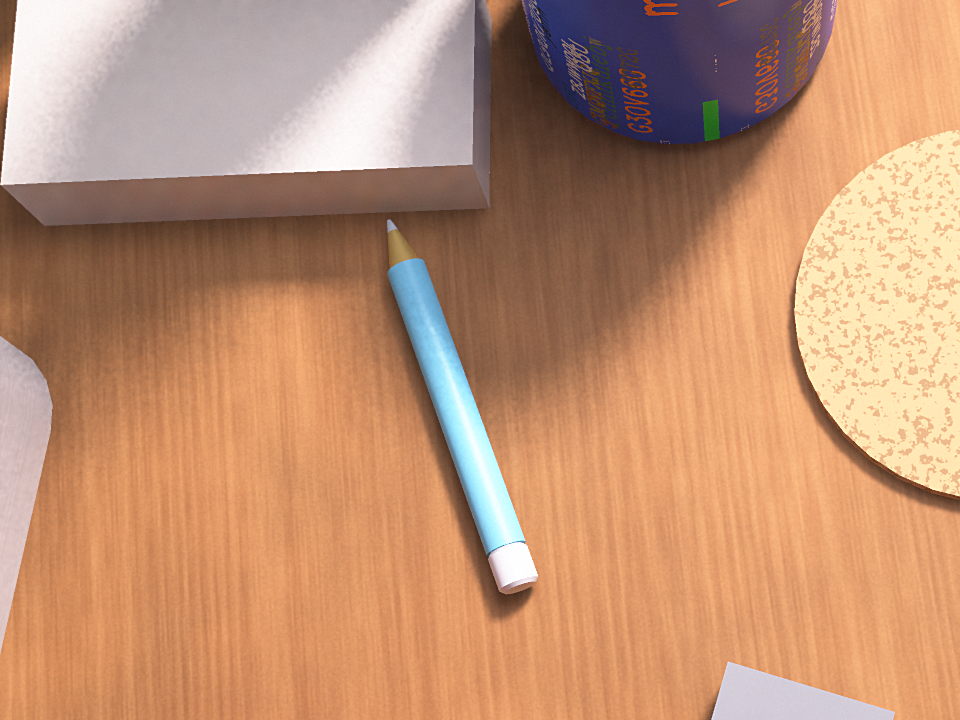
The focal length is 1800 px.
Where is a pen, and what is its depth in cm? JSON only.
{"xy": [459, 418], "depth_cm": 43.8}
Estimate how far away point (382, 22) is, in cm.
44.9
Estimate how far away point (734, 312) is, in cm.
44.6
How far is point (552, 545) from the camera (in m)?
0.44
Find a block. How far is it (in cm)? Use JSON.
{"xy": [247, 108], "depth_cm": 44.7}
